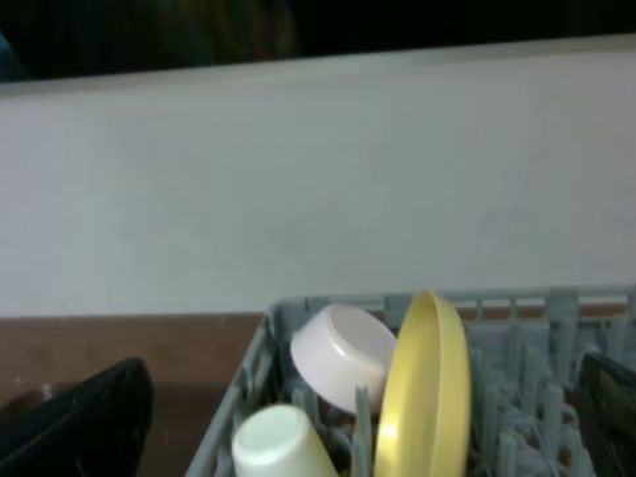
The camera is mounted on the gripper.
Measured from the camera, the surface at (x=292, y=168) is 629 mm away.
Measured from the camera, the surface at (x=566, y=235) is 592 mm away.
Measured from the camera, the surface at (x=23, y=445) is 65 mm away.
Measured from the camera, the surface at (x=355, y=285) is 665 mm away.
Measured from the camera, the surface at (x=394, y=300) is 497 mm away.
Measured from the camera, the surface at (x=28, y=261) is 746 mm away.
